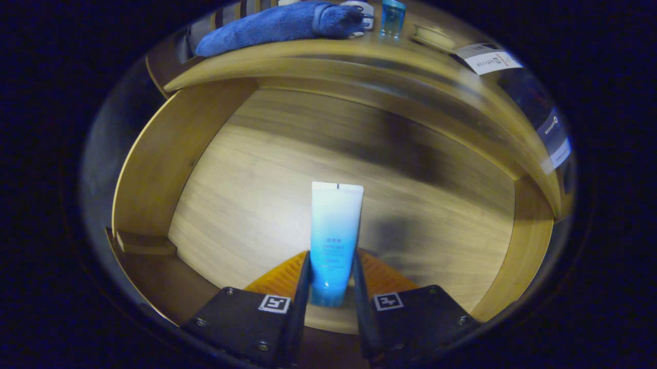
### For a 3 inches opening, is the white-to-blue tube narrow enough?
yes

### Report the depth value at the white-to-blue tube. A rough figure will do. Don't use digits.
five inches

